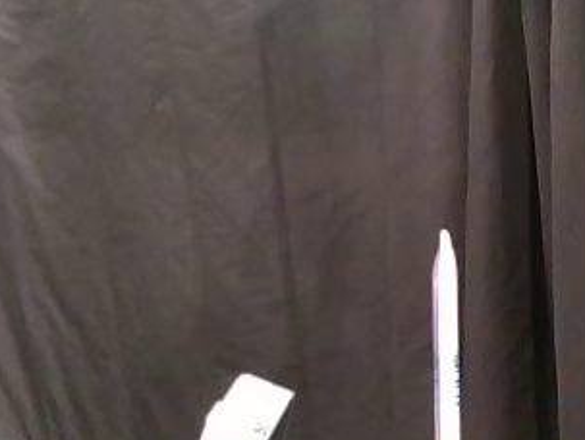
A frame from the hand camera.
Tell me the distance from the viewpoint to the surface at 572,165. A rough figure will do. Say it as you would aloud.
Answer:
Thirty-three inches
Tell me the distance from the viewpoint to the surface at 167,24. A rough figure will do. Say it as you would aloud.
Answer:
Fifty-four inches
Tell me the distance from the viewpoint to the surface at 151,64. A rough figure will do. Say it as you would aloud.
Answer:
Fifty-five inches
